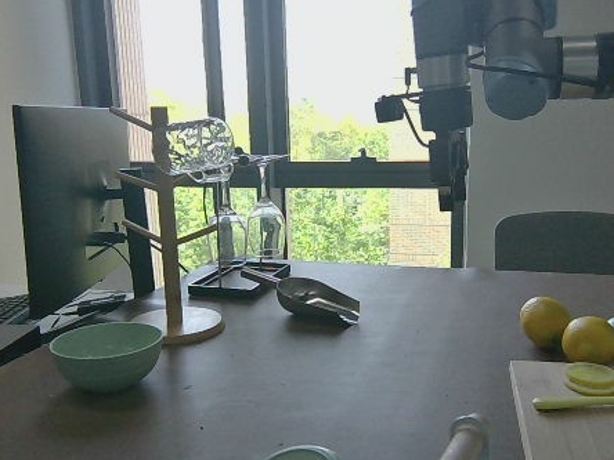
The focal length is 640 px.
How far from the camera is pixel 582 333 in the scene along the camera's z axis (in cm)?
80.2

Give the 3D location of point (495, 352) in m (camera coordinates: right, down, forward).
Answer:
(0.257, 0.168, 0.863)

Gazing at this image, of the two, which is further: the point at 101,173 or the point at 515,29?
the point at 101,173

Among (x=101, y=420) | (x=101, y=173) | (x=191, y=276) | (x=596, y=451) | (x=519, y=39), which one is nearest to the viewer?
(x=596, y=451)

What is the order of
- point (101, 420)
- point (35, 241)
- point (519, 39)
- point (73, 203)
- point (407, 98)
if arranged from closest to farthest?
1. point (101, 420)
2. point (519, 39)
3. point (407, 98)
4. point (35, 241)
5. point (73, 203)

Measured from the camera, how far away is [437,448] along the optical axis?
61.9 centimetres

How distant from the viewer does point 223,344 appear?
93.2cm

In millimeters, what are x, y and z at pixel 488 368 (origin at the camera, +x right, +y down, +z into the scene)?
(232, 177, 810)

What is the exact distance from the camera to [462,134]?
88.1cm

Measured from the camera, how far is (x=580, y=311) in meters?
1.03

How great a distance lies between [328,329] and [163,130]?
0.38 metres

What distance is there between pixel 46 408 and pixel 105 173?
23.98 inches

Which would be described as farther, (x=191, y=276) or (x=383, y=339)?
(x=191, y=276)

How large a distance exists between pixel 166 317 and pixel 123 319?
0.08 m

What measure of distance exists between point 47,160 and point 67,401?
412 millimetres

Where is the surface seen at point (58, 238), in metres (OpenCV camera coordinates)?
(-0.395, 0.014, 1.037)

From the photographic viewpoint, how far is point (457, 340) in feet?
3.01

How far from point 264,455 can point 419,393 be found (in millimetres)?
215

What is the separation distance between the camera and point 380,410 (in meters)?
0.70

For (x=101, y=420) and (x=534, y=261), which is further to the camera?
(x=534, y=261)

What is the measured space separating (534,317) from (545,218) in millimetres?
1079

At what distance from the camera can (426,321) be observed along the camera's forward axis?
3.306 feet

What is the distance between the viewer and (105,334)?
0.85m
